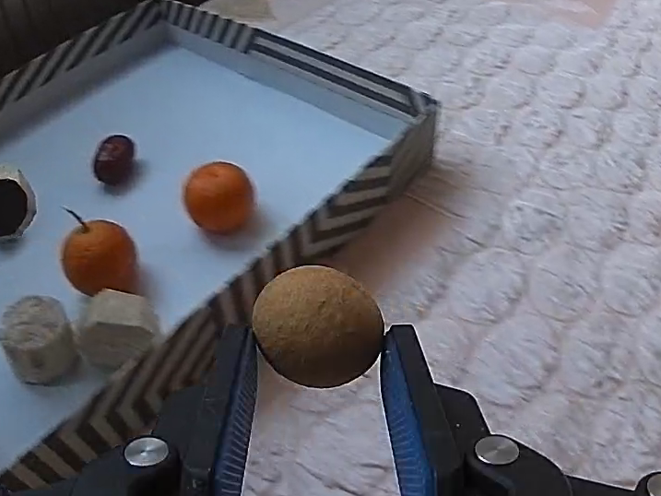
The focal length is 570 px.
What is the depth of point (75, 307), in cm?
22.7
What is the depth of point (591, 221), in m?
0.25
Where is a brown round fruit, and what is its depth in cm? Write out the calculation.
Position in the image: (315, 324)
Edge pixels: (294, 269), (343, 384)
Span in the image = sqrt((343 - 294)^2 + (384 - 269)^2) = 125 px
True span ≈ 2.6 cm
Depth = focal length * true span / span in the image = 570 * 2.6 / 125 = 11.9 cm
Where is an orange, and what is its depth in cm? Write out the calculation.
Position in the image: (218, 191)
Edge pixels: (210, 162), (227, 232)
Span in the image = sqrt((227 - 210)^2 + (232 - 162)^2) = 72 px
True span ≈ 3.1 cm
Depth = focal length * true span / span in the image = 570 * 3.1 / 72 = 24.5 cm
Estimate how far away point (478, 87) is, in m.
0.33
